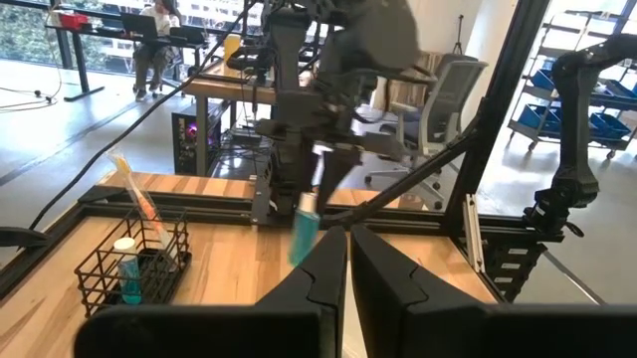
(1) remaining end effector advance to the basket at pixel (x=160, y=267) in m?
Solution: Around 0.292 m.
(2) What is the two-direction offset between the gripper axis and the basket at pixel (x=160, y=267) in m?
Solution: Left by 0.240 m, down by 0.216 m.
